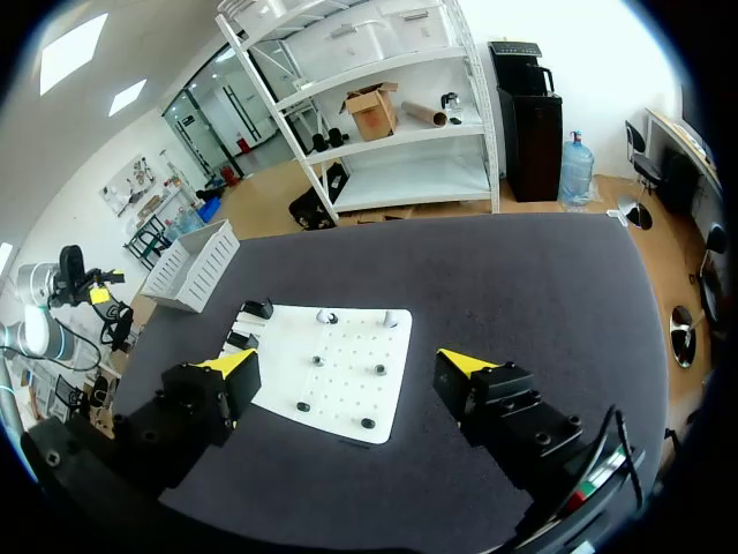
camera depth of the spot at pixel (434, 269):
31.9 cm
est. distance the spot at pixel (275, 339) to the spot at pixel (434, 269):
24.6 cm
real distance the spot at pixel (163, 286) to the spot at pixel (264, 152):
371.2 cm
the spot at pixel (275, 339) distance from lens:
33.3 cm
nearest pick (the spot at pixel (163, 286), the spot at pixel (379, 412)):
the spot at pixel (379, 412)
